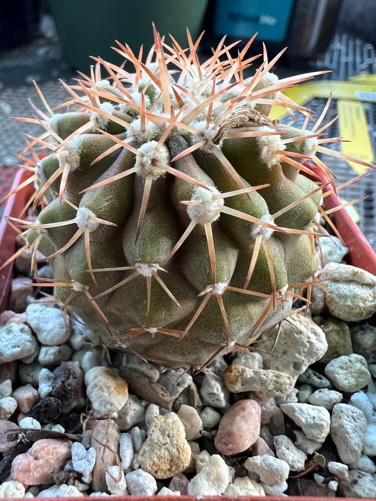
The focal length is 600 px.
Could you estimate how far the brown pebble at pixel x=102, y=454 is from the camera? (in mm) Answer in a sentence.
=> The depth is 114 mm.
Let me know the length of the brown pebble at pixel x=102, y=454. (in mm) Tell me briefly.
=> around 14 mm
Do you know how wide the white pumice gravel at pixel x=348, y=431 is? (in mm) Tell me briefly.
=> Around 7 mm across.
